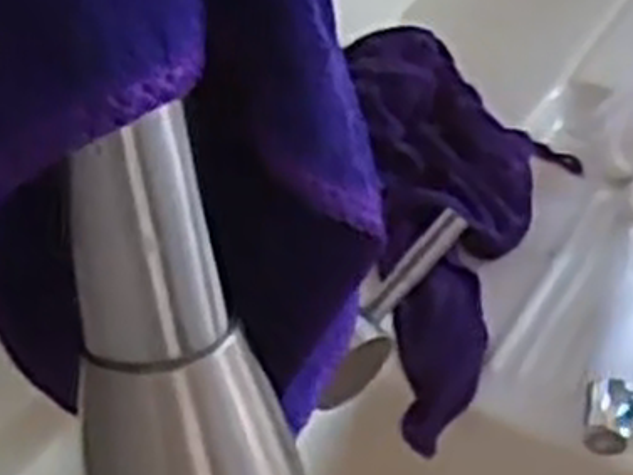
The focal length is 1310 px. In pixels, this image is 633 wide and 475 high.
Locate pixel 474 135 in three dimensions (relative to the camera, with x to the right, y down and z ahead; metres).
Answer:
(0.082, -0.053, 0.672)

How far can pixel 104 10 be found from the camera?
0.673 feet

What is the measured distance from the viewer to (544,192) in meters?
0.691

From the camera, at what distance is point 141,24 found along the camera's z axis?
209 mm

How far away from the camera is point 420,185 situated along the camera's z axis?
0.648m

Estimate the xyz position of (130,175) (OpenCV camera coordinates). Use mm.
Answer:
(-32, -11, 235)

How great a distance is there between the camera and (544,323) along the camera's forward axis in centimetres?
62.4

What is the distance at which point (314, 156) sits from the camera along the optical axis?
0.243m

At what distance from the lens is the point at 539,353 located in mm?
609

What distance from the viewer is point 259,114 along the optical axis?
9.28 inches

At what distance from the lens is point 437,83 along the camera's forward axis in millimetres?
676

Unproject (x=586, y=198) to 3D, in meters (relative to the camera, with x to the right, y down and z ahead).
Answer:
(0.144, -0.021, 0.688)

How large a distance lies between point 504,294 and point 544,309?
22mm
